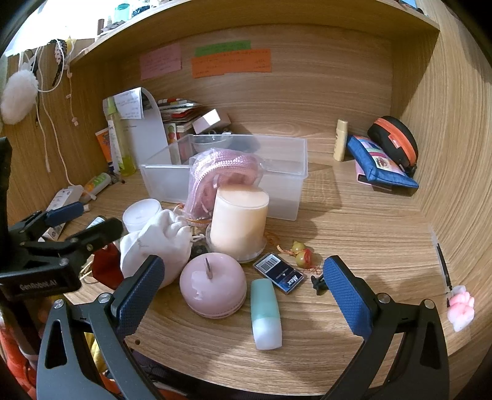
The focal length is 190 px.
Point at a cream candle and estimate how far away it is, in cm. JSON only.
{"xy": [241, 206], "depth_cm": 17.0}
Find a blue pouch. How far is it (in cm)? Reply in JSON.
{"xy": [378, 167], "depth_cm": 26.8}
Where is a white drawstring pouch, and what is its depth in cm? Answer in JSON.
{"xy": [166, 238], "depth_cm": 16.8}
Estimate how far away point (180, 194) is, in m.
0.293
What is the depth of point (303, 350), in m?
0.120
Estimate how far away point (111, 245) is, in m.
0.197
